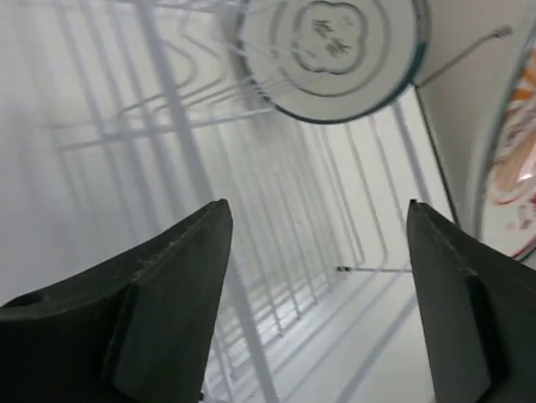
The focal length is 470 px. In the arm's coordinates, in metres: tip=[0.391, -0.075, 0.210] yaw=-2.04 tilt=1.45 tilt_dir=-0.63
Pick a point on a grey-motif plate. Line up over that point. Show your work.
Grey-motif plate: at (334, 16)
Where the gripper would land: (23, 297)
Error right in the picture: about 0.163 m
Error up in the picture: about 0.282 m
Picture right, in the arm's axes = (cos(yaw), sin(yaw)) = (cos(-2.04), sin(-2.04)) = (-0.452, -0.892)
Picture up, in the arm's axes = (-sin(yaw), cos(yaw)) = (0.892, -0.452)
Move = error right * picture right + error up * picture up = 0.163 * (-0.452, -0.892) + 0.282 * (0.892, -0.452) = (0.178, -0.273) m
Goal = tip + move = (0.391, -0.075) + (0.178, -0.273) = (0.569, -0.348) m
Length of the move = sqrt(0.178^2 + (-0.273)^2) = 0.326 m
Lined up to begin with (within 0.02 m)? 0.326 >= 0.02, so no
